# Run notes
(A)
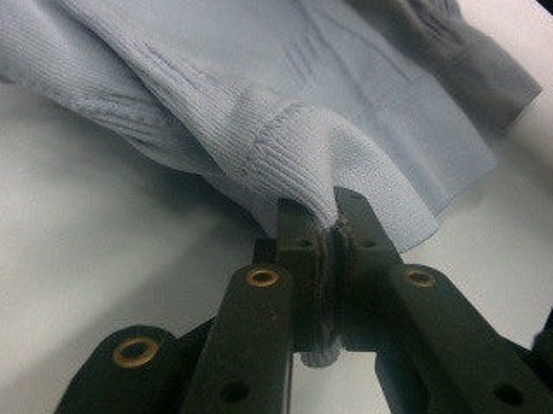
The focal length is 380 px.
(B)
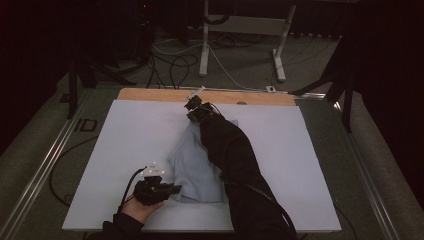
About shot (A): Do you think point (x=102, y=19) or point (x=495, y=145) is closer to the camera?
point (x=102, y=19)
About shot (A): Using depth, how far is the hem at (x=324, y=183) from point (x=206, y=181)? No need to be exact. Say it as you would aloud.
seven centimetres
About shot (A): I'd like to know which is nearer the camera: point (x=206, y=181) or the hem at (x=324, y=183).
the hem at (x=324, y=183)
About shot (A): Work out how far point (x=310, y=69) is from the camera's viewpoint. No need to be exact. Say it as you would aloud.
twenty centimetres
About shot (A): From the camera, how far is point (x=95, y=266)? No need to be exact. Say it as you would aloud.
thirteen centimetres
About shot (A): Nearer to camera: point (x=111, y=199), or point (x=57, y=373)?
point (x=57, y=373)
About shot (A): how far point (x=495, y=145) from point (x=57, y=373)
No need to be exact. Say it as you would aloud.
twenty-five centimetres
